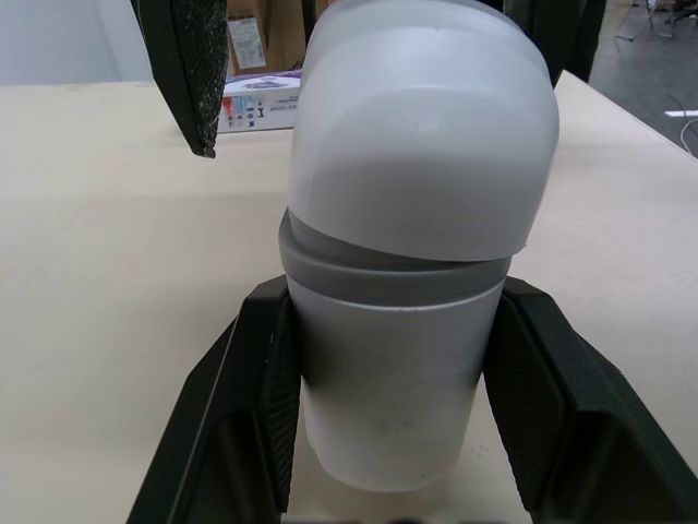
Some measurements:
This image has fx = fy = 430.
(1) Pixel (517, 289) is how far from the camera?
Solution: Around 7.9 cm.
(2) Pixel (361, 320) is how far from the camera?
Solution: Around 6.9 cm.
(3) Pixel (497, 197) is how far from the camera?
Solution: Around 6.1 cm.
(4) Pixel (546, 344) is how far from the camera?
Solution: Around 6.5 cm.
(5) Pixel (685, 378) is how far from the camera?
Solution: Around 14.7 cm.
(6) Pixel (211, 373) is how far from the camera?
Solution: Around 6.4 cm.
